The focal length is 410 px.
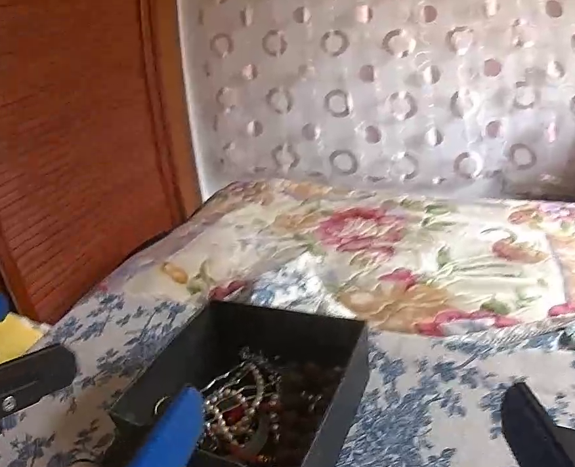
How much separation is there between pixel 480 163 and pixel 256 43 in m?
1.338

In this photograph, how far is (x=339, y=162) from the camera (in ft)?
7.025

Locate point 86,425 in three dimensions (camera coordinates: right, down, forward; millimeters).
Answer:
(-170, 146, 272)

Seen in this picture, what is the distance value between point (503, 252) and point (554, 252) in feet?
0.502

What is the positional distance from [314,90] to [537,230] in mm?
1371

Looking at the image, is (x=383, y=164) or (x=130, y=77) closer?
(x=130, y=77)

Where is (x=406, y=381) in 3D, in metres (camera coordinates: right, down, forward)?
(0.085, 0.107, 0.271)

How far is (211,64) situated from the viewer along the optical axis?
84.62 inches

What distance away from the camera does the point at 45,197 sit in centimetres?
90.4

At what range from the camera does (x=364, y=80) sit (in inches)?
75.37

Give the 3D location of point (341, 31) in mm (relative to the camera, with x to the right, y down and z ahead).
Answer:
(234, -1025, 1845)

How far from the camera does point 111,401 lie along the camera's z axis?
295 millimetres

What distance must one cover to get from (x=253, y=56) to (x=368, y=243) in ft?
4.731

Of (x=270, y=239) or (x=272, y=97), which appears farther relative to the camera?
(x=272, y=97)

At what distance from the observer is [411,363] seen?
28.6 cm

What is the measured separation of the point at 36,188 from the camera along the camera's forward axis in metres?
0.875

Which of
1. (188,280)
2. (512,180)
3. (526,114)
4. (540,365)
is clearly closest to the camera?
(540,365)

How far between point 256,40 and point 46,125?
1.417 metres

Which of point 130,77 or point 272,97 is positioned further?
point 272,97

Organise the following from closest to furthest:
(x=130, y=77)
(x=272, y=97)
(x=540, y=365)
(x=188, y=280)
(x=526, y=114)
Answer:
(x=540, y=365) → (x=188, y=280) → (x=130, y=77) → (x=526, y=114) → (x=272, y=97)

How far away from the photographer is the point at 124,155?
3.867 ft

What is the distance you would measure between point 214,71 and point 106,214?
53.13 inches

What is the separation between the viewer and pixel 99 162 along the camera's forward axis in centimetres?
108.3
